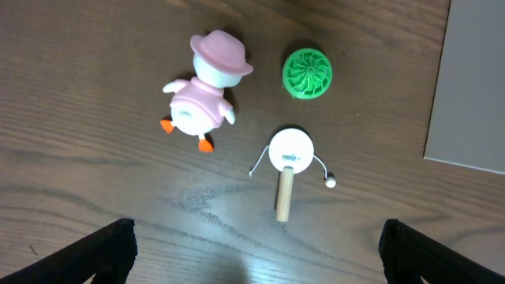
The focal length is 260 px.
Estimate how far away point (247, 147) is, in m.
0.292
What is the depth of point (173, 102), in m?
0.245
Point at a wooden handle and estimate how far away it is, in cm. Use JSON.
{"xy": [286, 176], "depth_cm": 28.1}
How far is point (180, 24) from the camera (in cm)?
28.1
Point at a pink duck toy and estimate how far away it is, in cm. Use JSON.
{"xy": [199, 105], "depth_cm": 24.1}
